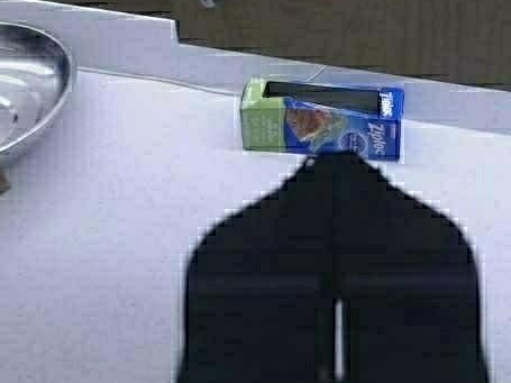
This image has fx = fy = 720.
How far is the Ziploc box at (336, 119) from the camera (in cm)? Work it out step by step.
True size ≈ 16.7 cm
Edge pixels: (240, 113), (400, 124)
Size in the image = √((400 − 240)² + (124 − 113)²) = 160 px
Distance from the camera = focal length × true size / size in the image = 720 × 16.7 / 160 = 75.2 cm
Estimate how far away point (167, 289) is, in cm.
65.6
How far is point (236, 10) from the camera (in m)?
0.407
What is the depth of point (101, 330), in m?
0.624
